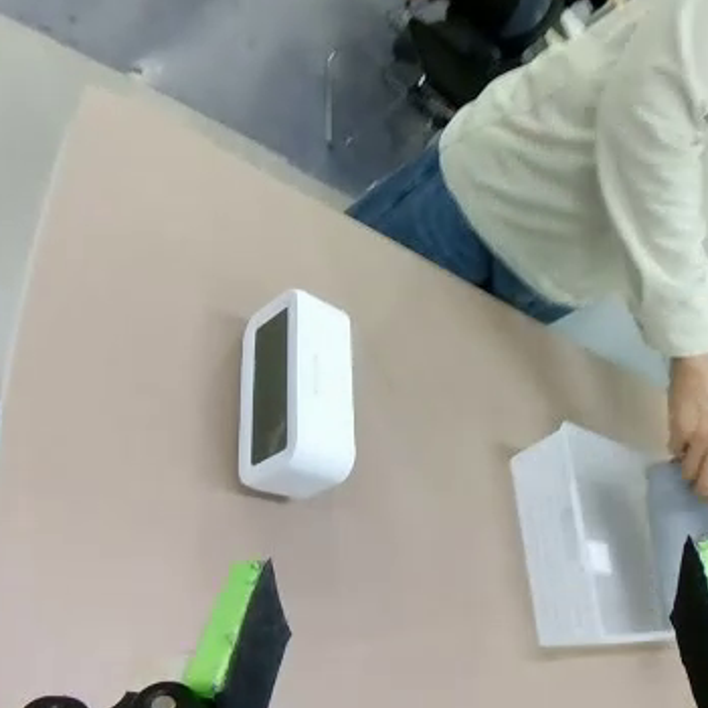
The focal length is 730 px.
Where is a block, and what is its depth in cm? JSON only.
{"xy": [296, 391], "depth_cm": 46.2}
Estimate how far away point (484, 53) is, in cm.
242.9
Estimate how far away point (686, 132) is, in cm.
64.7
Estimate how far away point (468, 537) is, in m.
0.632
